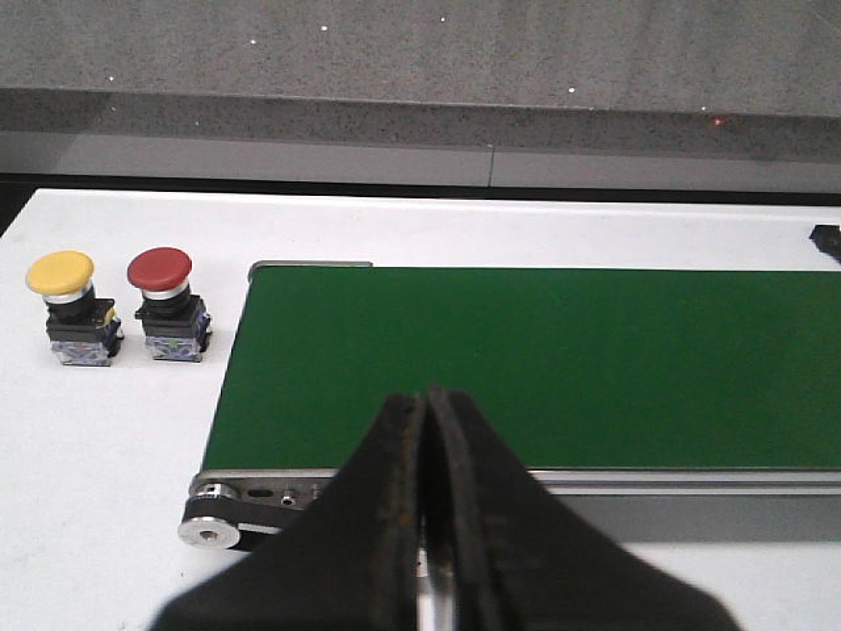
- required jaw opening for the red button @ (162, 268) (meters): 0.038
